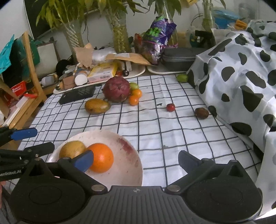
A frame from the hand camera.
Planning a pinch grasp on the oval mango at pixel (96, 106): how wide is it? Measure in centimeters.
4.5 cm.
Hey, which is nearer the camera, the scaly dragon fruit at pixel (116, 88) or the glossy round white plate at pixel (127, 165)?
The glossy round white plate.
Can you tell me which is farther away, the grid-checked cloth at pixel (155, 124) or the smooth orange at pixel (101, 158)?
The grid-checked cloth.
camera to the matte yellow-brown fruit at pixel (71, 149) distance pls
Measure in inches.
8.1 in.
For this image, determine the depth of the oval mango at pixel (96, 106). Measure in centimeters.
33.3 cm.
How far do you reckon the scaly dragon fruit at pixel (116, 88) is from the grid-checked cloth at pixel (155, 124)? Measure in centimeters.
13.8 cm.
